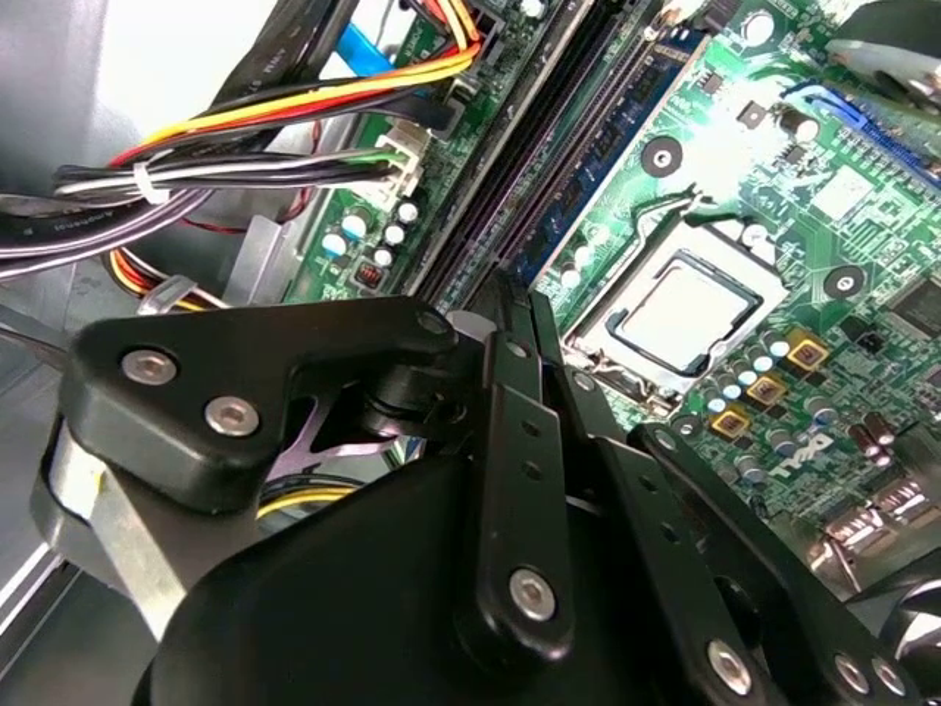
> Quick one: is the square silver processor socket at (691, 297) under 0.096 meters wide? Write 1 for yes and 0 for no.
1
